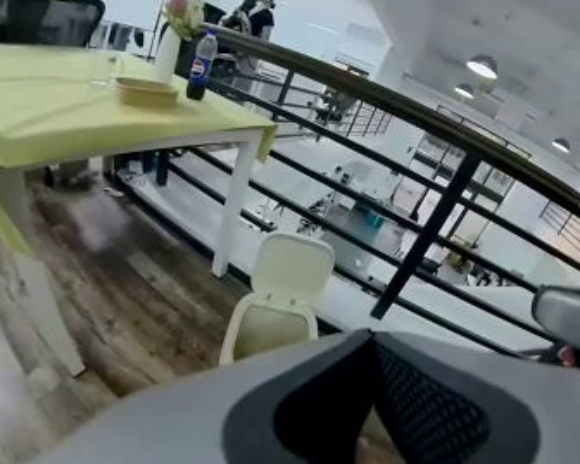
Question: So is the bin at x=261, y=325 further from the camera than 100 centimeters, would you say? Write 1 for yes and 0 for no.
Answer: 0

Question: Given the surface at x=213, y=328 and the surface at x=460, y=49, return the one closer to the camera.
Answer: The surface at x=213, y=328 is nearer the lens.

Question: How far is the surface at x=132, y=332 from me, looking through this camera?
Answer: Roughly 94.1 centimeters from the viewpoint.

